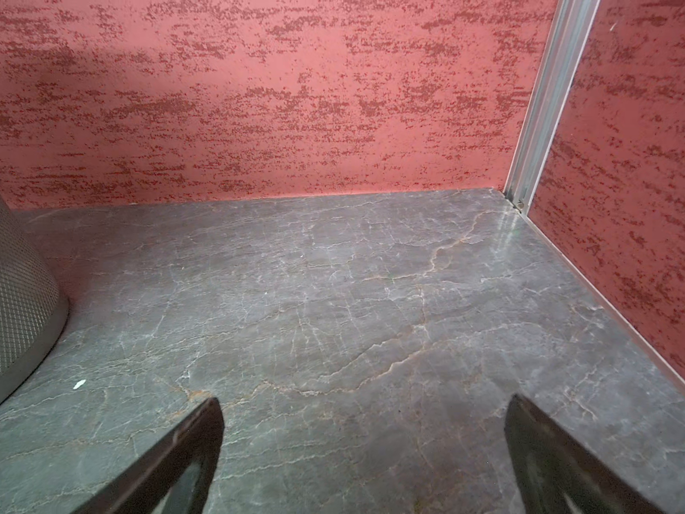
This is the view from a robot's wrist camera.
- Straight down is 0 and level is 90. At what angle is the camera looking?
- 52 degrees
